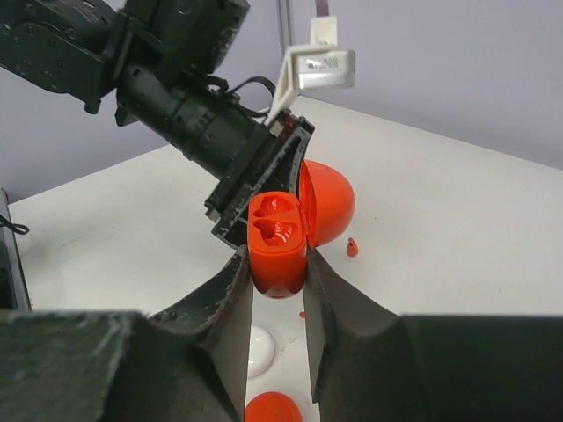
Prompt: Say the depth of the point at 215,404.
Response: Roughly 6.9 centimetres

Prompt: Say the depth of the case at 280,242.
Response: Roughly 12.0 centimetres

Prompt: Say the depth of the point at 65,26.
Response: Roughly 22.3 centimetres

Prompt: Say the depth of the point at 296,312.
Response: Roughly 35.9 centimetres

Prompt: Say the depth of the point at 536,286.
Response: Roughly 35.5 centimetres

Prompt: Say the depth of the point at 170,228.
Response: Roughly 50.0 centimetres

